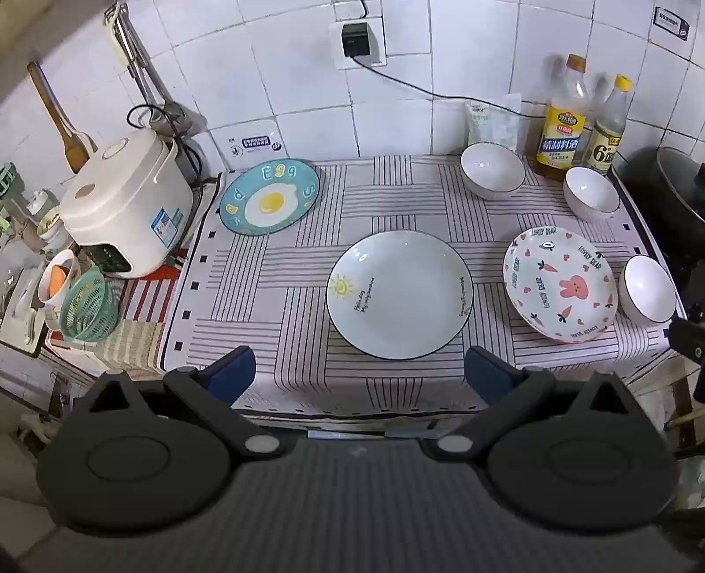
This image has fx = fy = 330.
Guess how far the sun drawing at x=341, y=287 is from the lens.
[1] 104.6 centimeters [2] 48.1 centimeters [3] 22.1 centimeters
[2]
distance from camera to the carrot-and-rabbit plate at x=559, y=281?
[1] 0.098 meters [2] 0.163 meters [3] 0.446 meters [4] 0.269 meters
[3]
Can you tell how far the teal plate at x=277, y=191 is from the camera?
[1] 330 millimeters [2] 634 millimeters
[2]
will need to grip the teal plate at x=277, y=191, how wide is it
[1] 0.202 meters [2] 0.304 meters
[1]
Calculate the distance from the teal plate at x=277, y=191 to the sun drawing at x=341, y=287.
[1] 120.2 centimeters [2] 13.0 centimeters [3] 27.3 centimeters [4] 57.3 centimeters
[3]
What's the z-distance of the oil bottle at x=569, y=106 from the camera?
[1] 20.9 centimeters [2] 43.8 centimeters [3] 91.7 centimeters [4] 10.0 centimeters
[2]
